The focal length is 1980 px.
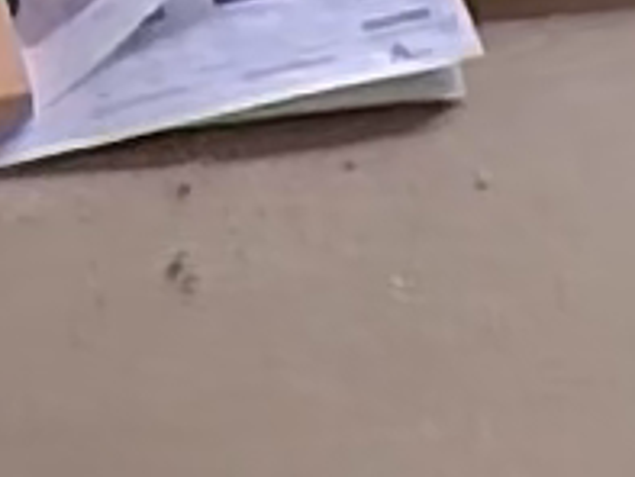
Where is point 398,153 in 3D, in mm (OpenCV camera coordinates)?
(36, -38, 889)

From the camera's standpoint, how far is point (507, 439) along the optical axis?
0.805 m

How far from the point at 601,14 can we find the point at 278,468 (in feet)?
0.972

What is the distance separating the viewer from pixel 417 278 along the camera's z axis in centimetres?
84.7

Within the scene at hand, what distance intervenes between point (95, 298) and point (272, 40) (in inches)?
6.22

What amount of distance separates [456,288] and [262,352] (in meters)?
0.088

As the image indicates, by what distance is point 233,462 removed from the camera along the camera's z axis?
30.92 inches

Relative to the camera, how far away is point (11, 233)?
2.793 feet

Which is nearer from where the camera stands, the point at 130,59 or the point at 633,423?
the point at 633,423

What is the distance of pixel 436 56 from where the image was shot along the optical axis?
0.910 meters

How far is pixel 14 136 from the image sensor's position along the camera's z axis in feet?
2.881

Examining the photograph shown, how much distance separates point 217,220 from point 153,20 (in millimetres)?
106

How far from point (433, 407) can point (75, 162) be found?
19.7 centimetres

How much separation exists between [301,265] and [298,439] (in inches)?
3.55

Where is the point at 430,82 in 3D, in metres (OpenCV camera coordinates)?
(0.051, -0.071, 0.901)

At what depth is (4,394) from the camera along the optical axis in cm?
79.6

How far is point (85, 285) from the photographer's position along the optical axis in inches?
32.81

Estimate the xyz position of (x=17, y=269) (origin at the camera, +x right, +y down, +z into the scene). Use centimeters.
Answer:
(-12.8, 1.3, 83.7)

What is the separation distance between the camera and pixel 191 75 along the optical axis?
2.935 feet
